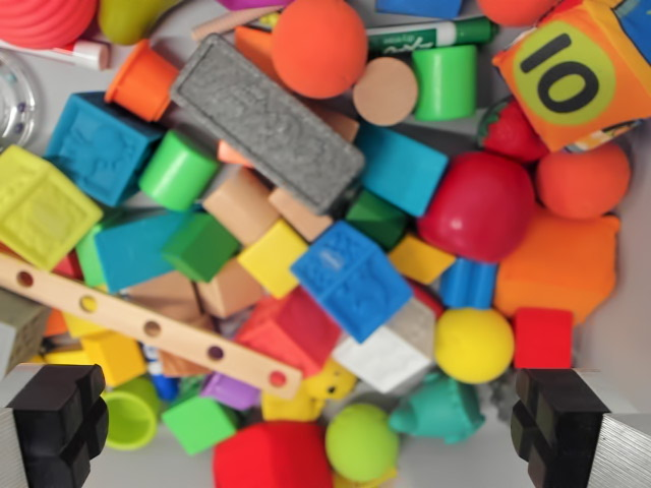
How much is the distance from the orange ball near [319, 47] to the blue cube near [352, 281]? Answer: Roughly 14.7 cm.
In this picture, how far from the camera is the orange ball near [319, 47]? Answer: 30.6 cm from the camera.
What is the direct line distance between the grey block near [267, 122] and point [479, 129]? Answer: Approximately 15.0 cm.
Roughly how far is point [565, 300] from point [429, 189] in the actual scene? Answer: They're about 14.0 cm apart.
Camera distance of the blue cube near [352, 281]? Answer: Maybe 34.3 cm.
